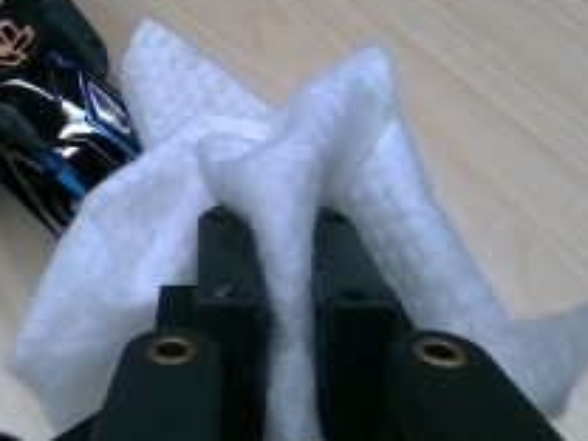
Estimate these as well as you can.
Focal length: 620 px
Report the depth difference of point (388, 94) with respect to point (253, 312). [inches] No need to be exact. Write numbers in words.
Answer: Two inches.
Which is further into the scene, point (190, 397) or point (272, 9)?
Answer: Point (272, 9).
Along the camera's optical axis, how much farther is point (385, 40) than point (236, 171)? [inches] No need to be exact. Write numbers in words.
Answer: Six inches.
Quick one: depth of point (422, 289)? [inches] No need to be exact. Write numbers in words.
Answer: Four inches.
